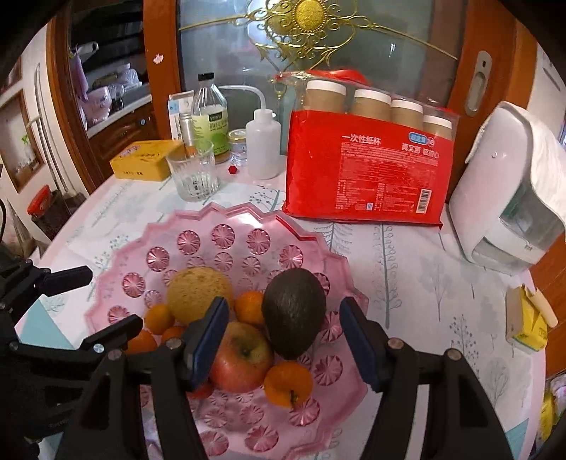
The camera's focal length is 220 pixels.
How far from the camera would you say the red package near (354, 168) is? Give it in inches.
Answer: 10.3 in
